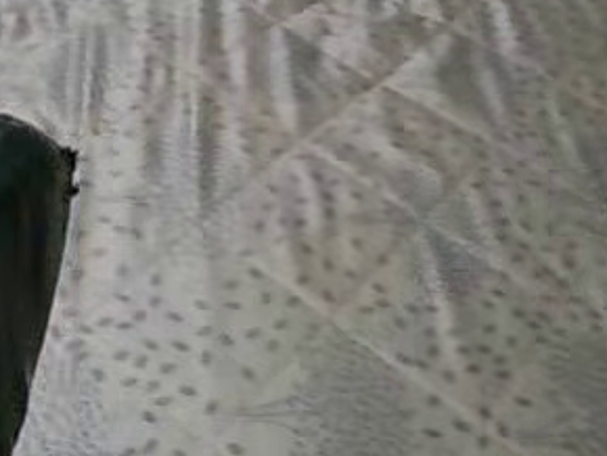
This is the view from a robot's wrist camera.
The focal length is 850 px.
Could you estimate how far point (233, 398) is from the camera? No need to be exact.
18 in
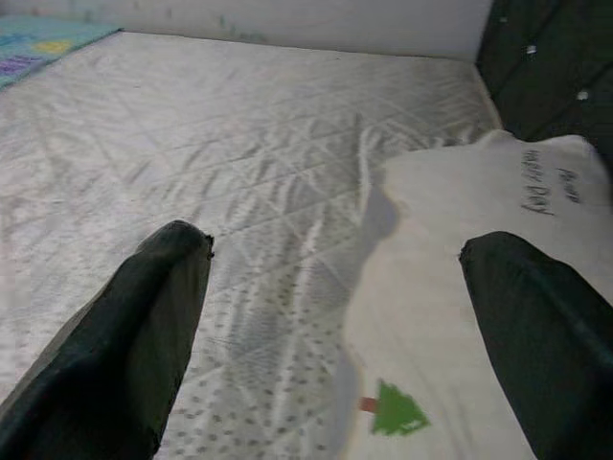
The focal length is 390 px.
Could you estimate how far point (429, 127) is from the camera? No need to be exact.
36 in
